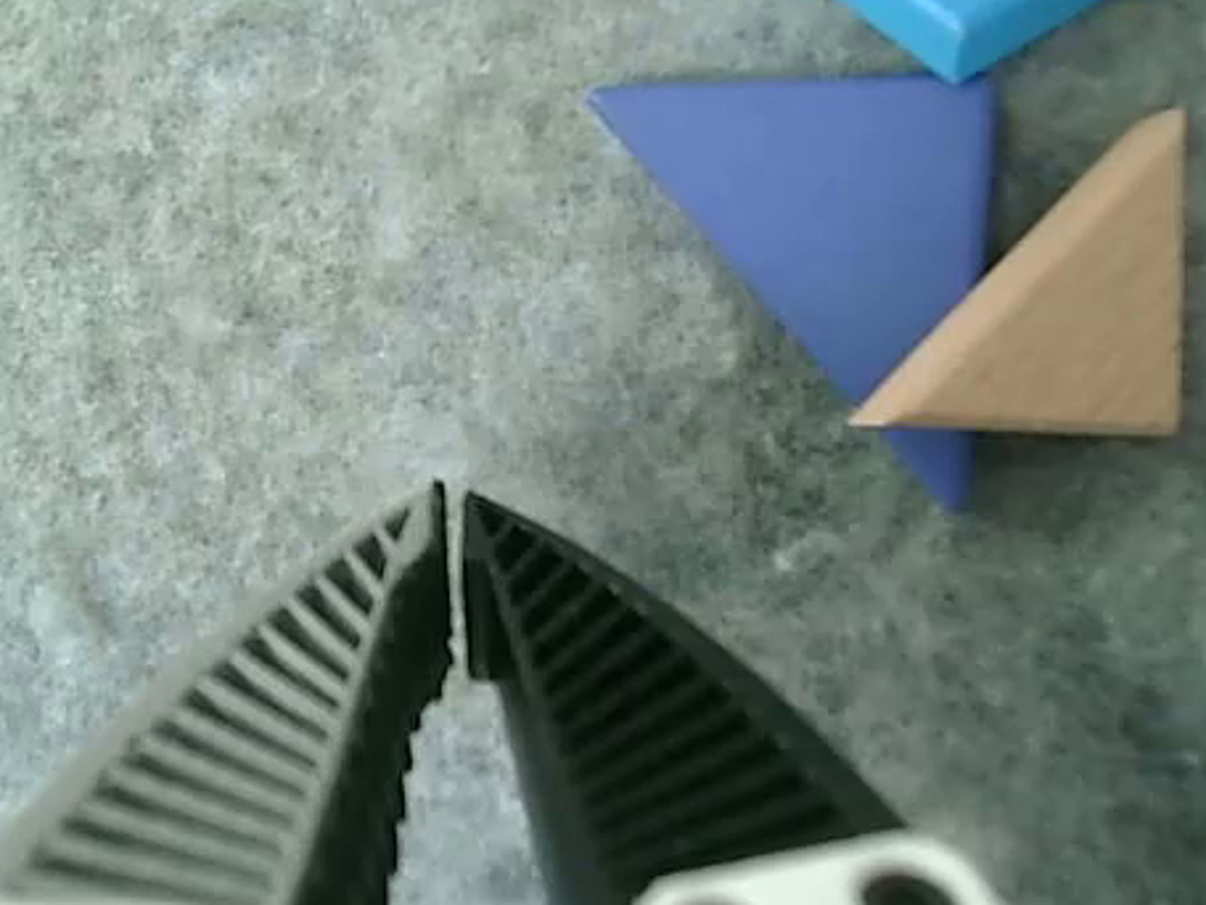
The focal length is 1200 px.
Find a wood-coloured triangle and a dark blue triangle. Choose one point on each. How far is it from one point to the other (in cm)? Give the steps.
Wood-coloured triangle: at (1069, 300), depth ≈ 11.5 cm
Dark blue triangle: at (831, 210), depth ≈ 12.7 cm
Gap across the image ≈ 2.2 cm
Depth gap = 12.7 - 11.5 = 1.2 cm
Distance = √(gap across the image² + depth gap²) = √(2.2² + 1.2²) = 2.5 cm
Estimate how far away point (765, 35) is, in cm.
13.5
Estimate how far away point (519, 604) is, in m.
0.110
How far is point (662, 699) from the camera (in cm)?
9.5
